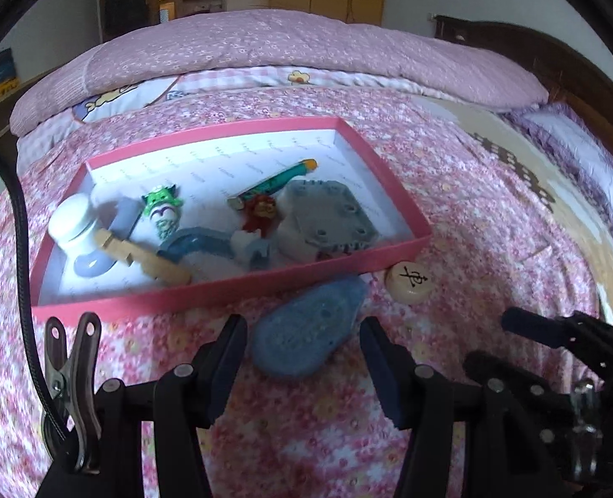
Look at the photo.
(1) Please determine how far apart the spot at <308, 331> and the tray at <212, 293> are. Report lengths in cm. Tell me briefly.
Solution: Estimated: 5.4 cm.
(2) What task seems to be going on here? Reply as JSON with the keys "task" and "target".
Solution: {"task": "picking up or placing an object", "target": "rounded blue object between the gripper fingers"}
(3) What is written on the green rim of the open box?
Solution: The rim is pink, with no writing visible on it.
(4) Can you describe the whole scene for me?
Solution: A shallow open box holding an assortment of small items rests on floral bedding, with folded covers behind it and a dark wooden headboard to the right. Black gripper parts reach in from the bottom and right edges of the photo.
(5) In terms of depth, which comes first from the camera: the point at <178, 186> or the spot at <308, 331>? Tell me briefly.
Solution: The spot at <308, 331> is nearer.
